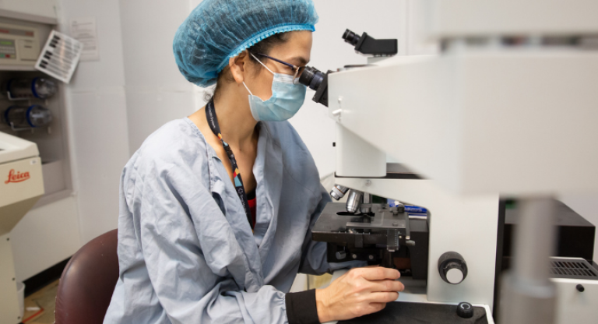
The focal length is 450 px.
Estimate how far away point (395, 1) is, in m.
1.504
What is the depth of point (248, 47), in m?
1.028
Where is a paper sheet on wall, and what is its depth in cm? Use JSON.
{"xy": [59, 56], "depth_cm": 217.2}
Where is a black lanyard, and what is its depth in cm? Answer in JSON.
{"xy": [232, 159], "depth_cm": 103.9}
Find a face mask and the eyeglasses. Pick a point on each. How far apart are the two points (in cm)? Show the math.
Face mask: at (278, 99), depth ~ 104.7 cm
Eyeglasses: at (289, 65), depth ~ 102.6 cm
Offset across the image ~ 7.9 cm
Depth offset = 104.7 - 102.6 = 2.1 cm
Distance = sqrt(offset across the image**2 + depth offset**2) = sqrt(7.9**2 + 2.1**2) = 8.2 cm
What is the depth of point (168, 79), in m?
1.803
